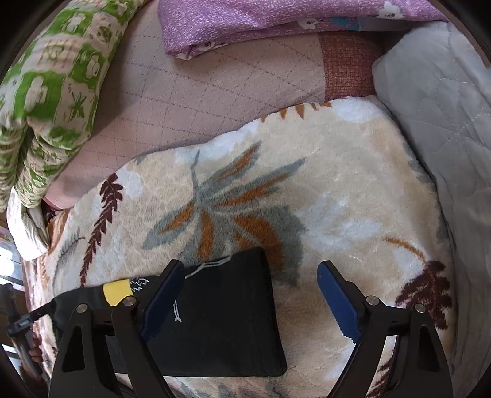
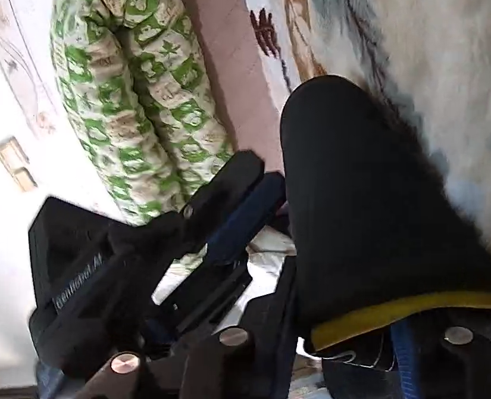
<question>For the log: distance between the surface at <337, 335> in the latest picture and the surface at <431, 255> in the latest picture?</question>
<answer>3.4 centimeters</answer>
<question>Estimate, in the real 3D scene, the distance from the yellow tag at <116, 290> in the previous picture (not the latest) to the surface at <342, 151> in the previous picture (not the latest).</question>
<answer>27.9 centimeters</answer>
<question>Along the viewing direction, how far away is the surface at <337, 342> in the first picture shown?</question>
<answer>9.8 centimeters</answer>
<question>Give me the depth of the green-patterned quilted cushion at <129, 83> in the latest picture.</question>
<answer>41.5 centimeters</answer>
